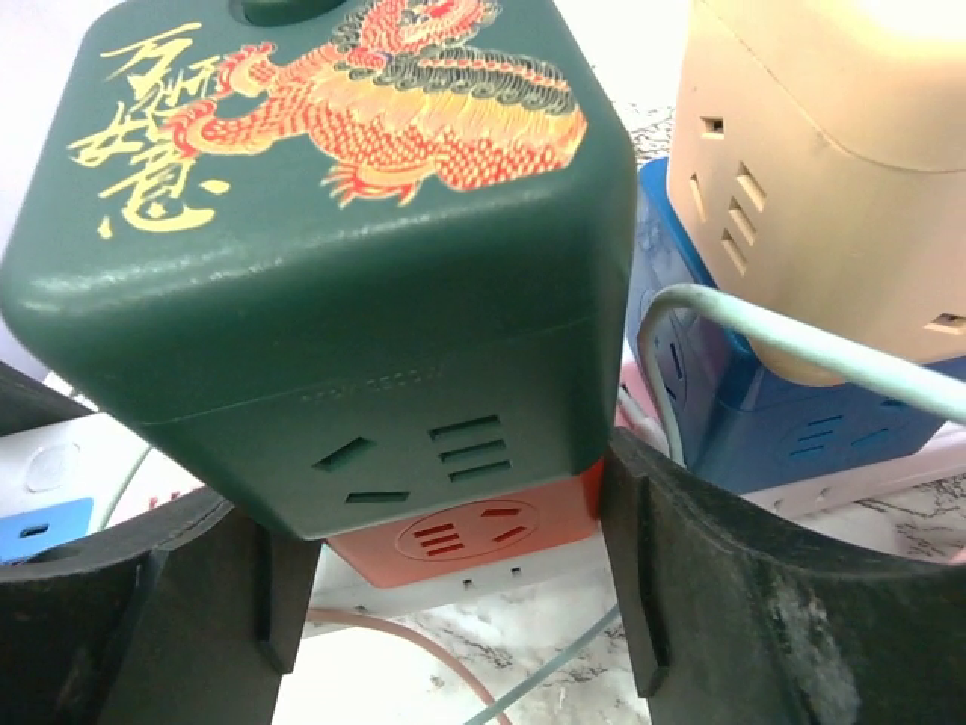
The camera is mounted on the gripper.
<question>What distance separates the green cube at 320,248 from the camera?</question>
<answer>approx. 5.1 centimetres</answer>
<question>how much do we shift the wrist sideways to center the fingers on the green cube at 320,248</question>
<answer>left: 0.9 centimetres</answer>
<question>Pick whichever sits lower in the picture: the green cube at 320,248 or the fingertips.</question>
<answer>the fingertips</answer>
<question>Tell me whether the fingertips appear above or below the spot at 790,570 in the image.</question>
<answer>above</answer>
